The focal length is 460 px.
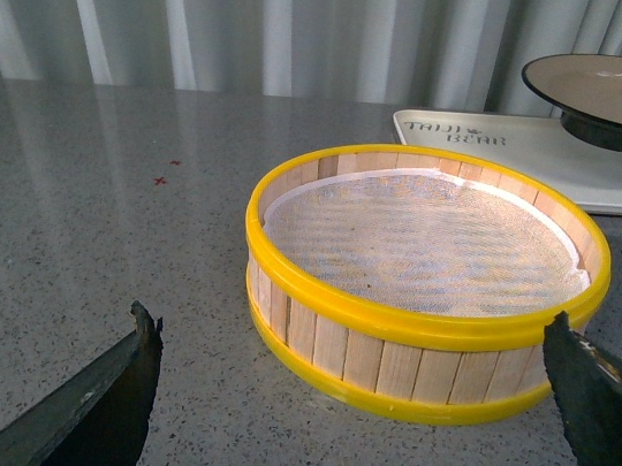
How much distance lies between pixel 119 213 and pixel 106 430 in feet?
1.158

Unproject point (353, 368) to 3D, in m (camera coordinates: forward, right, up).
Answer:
(0.227, 0.021, -0.067)

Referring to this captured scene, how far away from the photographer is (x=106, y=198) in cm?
42.2

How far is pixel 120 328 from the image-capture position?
279 millimetres

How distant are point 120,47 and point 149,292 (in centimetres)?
56.7

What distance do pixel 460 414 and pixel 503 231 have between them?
0.531 ft

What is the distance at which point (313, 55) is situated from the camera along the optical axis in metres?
0.721

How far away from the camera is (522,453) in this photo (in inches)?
8.71

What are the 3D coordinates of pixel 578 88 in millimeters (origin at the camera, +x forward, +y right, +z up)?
(500, 291, 158)

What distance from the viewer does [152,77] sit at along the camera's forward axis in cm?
76.5

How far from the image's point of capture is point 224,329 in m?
0.283

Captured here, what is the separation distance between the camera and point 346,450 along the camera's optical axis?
0.218 metres

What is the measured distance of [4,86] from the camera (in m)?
0.721

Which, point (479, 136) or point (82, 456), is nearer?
point (82, 456)

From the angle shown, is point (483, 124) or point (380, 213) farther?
point (483, 124)

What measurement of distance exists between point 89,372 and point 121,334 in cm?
21.4

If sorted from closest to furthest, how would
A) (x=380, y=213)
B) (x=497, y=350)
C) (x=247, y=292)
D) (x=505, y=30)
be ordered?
(x=497, y=350), (x=247, y=292), (x=380, y=213), (x=505, y=30)

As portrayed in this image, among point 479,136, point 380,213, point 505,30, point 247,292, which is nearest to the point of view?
point 247,292

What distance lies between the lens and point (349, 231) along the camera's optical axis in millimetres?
334

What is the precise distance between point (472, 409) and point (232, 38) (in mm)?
666

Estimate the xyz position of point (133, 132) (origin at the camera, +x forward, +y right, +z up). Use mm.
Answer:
(571, -222, 125)

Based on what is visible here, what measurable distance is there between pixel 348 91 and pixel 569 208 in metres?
0.507

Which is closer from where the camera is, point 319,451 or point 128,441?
point 128,441
